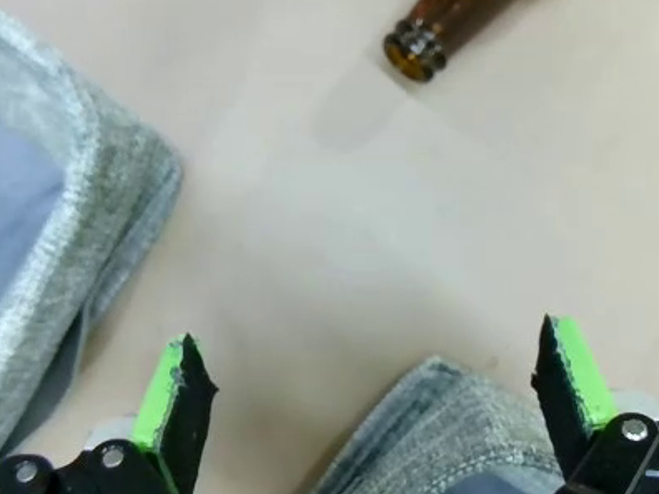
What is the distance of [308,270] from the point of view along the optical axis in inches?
9.86

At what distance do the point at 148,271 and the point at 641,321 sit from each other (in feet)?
0.74

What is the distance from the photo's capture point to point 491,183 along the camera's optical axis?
25.8 centimetres

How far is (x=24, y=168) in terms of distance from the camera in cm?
23.0

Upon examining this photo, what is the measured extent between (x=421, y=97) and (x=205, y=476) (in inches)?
7.41

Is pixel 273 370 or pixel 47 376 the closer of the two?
pixel 47 376

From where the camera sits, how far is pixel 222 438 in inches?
9.66

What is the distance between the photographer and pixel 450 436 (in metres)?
0.17

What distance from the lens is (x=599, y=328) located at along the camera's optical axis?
0.857 ft

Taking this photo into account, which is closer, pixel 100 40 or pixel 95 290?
pixel 95 290

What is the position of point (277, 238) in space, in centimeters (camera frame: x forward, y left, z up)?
(25.0, 2.2, 0.3)

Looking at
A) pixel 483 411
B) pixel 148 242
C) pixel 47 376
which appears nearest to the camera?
pixel 483 411

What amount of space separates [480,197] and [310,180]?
7.4 cm

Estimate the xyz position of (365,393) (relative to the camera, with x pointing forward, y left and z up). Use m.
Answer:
(0.251, -0.015, -0.062)

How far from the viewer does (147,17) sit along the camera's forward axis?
0.812ft

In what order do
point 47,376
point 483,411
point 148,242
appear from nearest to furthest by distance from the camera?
point 483,411 → point 47,376 → point 148,242

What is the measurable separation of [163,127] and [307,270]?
85 mm

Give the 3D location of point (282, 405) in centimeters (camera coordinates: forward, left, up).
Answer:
(24.8, 2.0, -6.6)

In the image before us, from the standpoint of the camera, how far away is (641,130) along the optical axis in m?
0.27

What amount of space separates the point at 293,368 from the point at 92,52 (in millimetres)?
162

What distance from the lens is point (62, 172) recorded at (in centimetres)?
23.2

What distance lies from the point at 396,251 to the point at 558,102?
0.10 m

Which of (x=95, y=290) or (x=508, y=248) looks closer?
(x=95, y=290)
